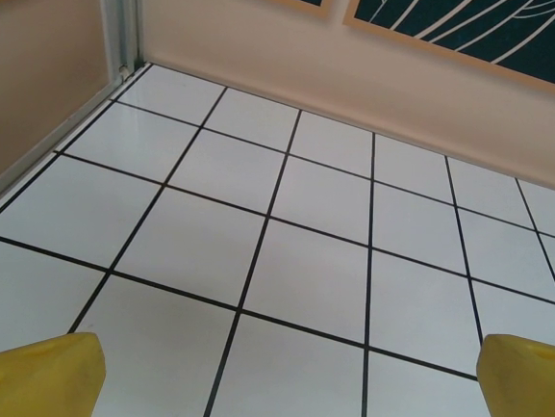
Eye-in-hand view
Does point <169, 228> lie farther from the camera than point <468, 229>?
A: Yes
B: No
B
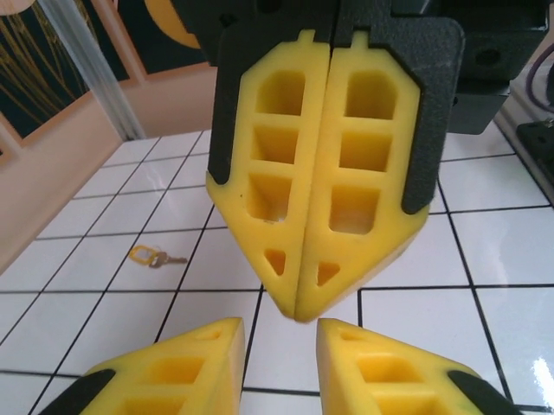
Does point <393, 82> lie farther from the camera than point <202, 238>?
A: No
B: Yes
A
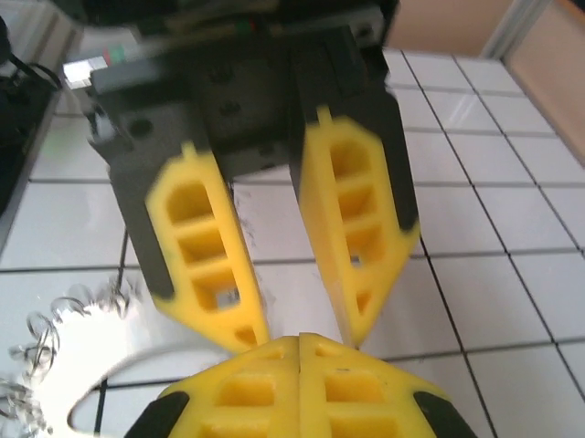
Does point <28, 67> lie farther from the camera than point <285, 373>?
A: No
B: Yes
B
